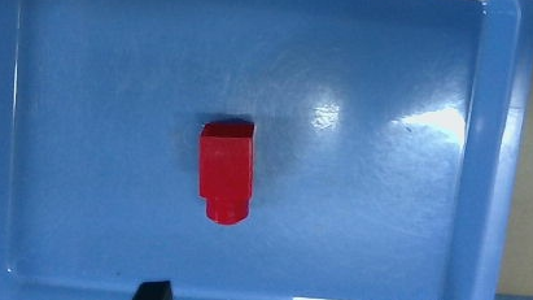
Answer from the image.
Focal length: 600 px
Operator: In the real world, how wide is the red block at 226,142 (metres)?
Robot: About 0.030 m.
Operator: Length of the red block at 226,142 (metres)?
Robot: About 0.061 m.
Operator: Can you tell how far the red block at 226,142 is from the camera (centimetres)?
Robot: About 35.0 cm.
